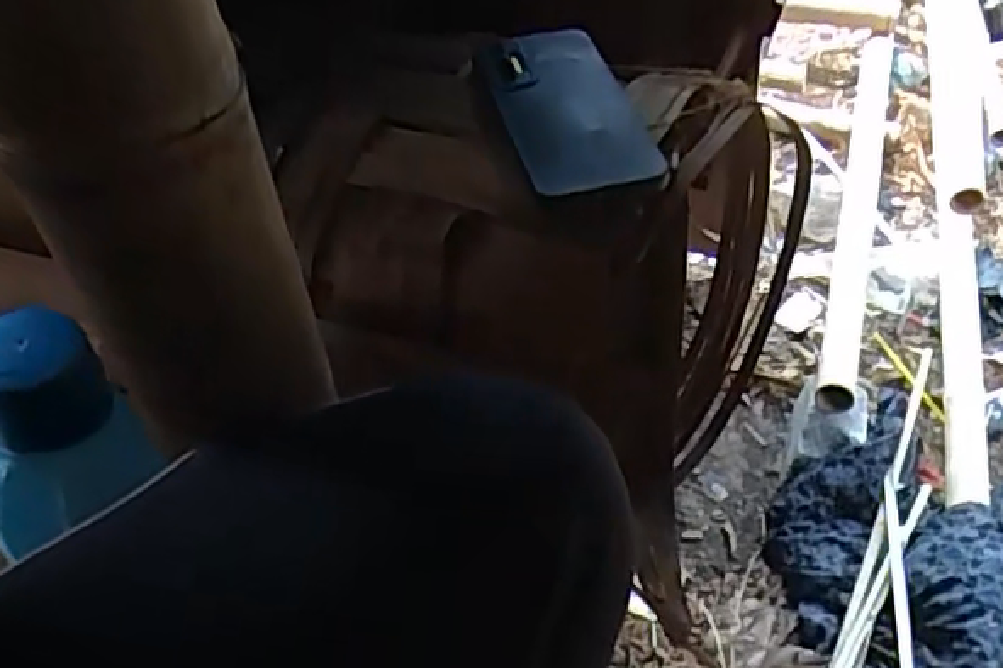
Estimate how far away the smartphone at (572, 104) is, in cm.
55.0
